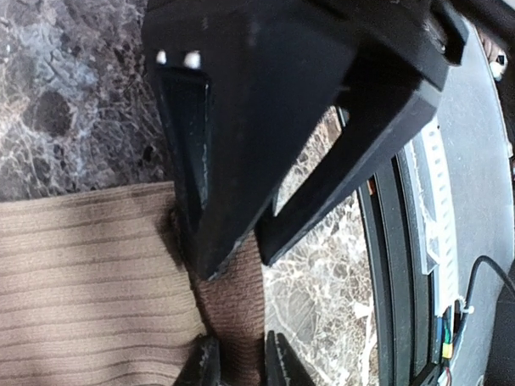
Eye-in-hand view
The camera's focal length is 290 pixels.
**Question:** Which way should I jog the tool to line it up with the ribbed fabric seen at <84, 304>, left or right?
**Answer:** left

